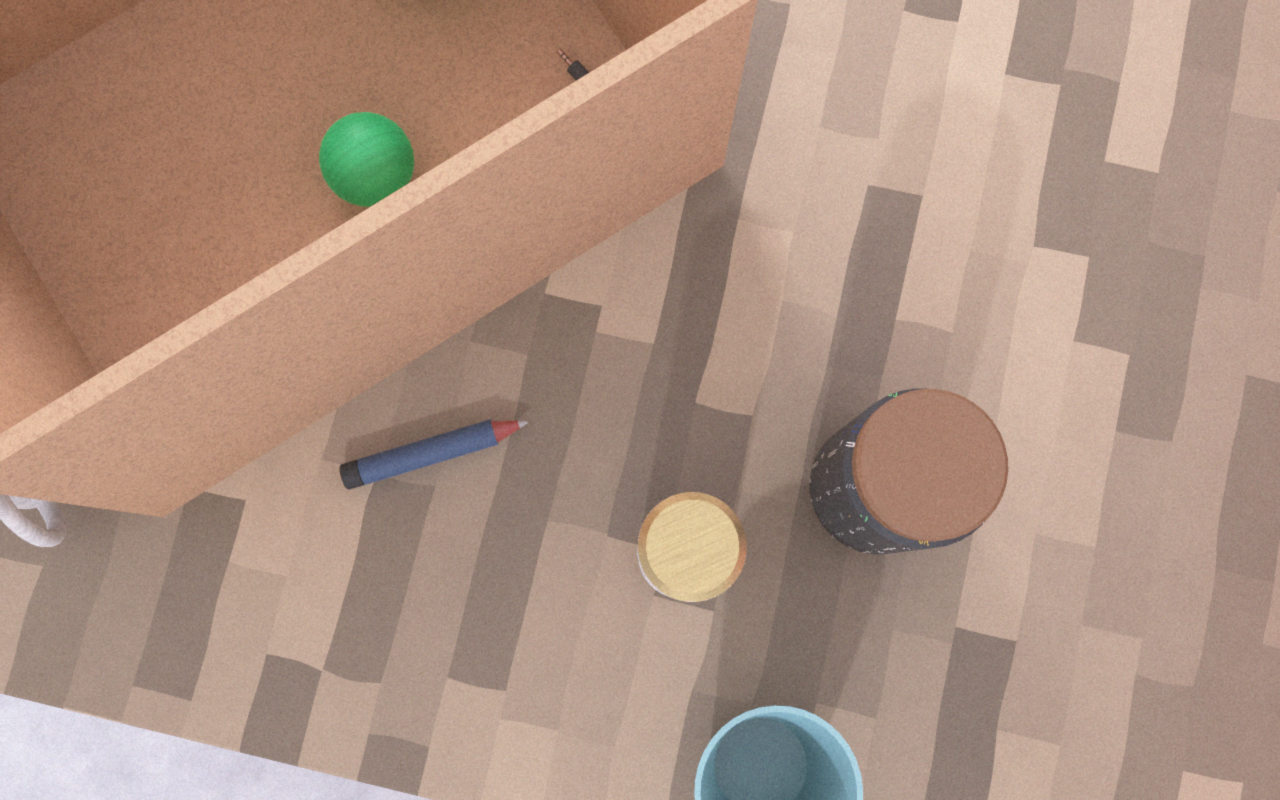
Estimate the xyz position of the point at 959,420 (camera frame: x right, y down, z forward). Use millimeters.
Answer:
(154, 10, 581)

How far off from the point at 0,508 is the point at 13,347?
87 mm

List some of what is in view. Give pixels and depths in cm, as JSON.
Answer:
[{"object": "ball", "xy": [365, 158], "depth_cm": 69.3}, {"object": "marker", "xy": [426, 452], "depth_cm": 70.8}]

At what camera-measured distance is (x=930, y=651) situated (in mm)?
707

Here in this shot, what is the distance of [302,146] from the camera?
0.75 meters

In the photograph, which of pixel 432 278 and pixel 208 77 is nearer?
pixel 432 278

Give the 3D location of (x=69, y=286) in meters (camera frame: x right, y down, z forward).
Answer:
(-0.348, -0.069, 0.736)

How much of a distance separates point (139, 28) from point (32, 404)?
285mm

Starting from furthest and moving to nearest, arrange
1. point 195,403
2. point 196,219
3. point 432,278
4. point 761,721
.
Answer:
1. point 196,219
2. point 761,721
3. point 432,278
4. point 195,403

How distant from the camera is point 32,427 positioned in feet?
1.66

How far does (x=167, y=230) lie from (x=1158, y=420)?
0.61m

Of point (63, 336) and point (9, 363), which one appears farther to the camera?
point (63, 336)

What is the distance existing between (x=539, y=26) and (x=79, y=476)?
388 millimetres

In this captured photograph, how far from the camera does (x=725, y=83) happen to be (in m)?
0.61

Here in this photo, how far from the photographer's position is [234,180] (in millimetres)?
746

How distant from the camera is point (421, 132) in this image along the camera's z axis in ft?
2.46

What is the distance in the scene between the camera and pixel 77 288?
2.414ft

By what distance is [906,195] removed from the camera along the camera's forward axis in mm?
749
